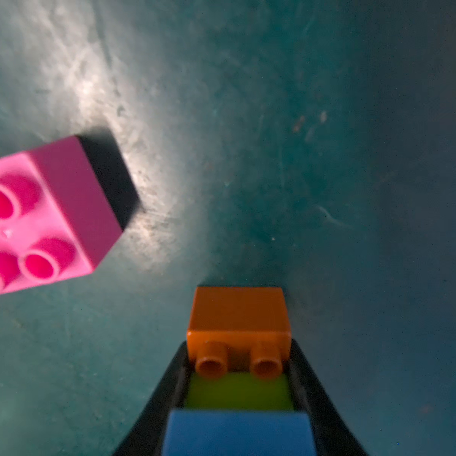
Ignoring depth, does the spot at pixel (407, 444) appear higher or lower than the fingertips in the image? The spot at pixel (407, 444) is lower in the image.
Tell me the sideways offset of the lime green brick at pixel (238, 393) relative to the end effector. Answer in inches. From here, 0.1 inches left.
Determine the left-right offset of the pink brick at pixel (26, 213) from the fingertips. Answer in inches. Looks like 2.1 inches left.
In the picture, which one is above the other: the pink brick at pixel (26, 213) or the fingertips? The pink brick at pixel (26, 213) appears above the fingertips in the picture.
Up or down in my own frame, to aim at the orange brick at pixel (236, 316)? Up, as the camera sees it.
